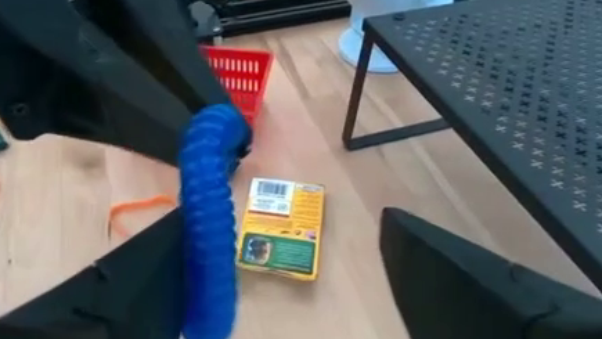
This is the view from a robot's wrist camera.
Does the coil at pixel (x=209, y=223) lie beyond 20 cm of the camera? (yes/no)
no
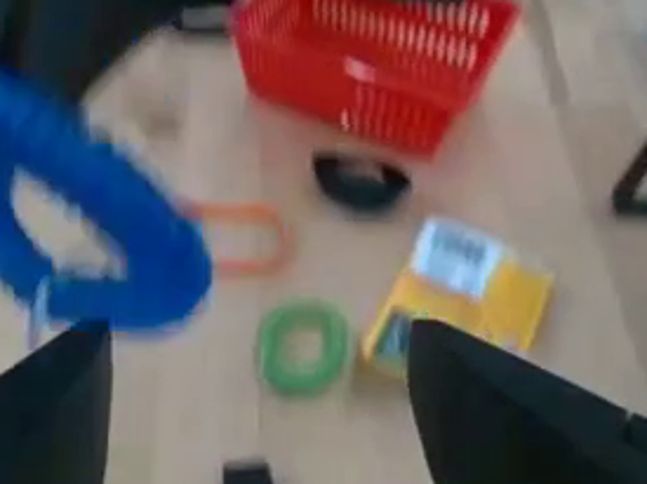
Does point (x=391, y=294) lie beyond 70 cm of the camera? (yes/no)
no
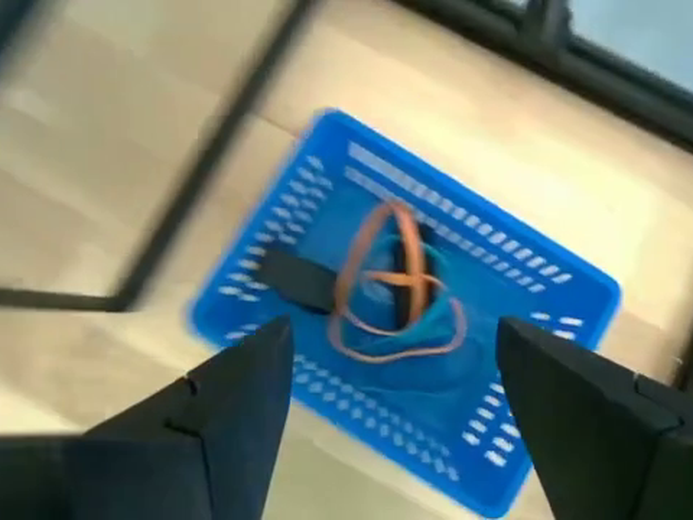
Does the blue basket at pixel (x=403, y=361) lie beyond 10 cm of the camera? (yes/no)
yes
